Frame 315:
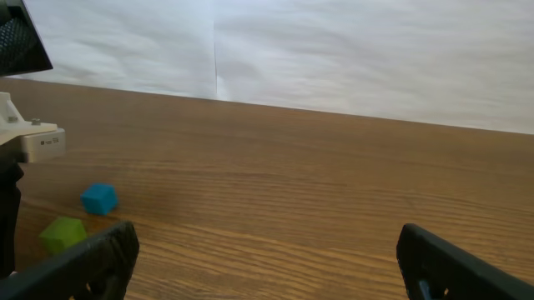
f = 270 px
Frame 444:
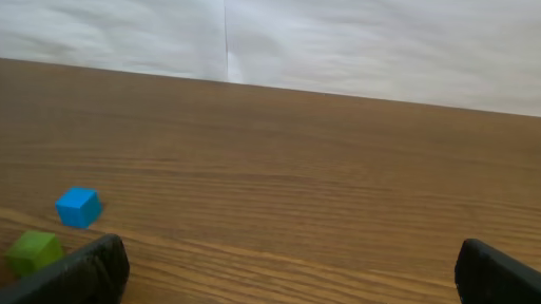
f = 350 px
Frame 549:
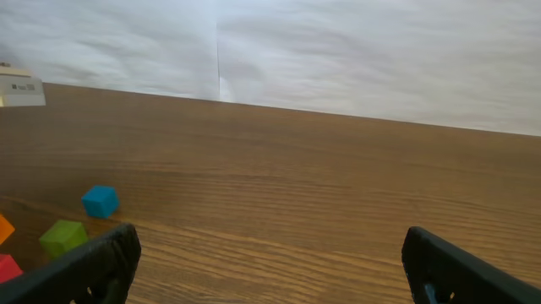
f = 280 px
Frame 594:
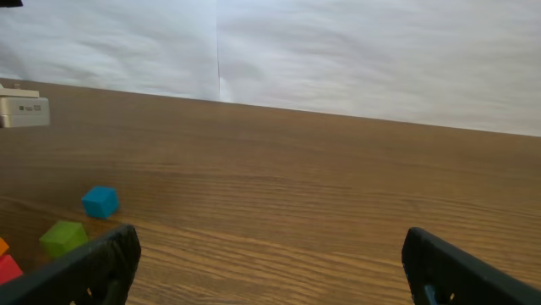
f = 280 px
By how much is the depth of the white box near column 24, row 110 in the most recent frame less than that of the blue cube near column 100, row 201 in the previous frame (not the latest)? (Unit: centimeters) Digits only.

10.2

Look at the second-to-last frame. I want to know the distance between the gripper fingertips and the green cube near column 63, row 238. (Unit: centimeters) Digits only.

27.0

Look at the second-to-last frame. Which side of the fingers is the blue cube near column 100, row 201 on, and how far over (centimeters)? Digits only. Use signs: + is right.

-20.0

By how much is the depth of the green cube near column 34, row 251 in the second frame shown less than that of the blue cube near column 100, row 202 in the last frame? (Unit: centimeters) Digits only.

4.9

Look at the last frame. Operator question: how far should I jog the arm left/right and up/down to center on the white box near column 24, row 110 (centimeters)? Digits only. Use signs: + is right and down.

[-19.8, -0.2]

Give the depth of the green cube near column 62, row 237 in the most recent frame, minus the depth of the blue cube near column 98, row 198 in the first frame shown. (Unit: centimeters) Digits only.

-4.9

